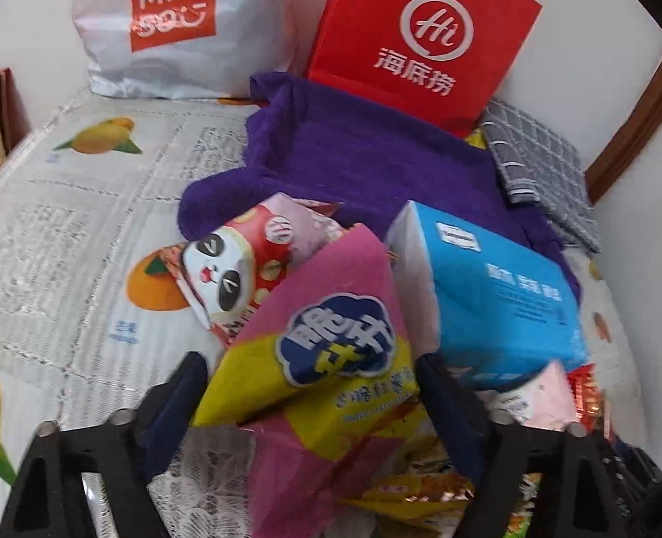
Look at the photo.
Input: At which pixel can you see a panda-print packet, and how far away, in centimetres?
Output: (238, 269), 11cm
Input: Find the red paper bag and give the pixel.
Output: (418, 31)
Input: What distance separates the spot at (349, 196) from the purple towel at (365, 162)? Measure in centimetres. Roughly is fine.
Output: about 6cm
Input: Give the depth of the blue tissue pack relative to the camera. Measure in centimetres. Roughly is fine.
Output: about 13cm
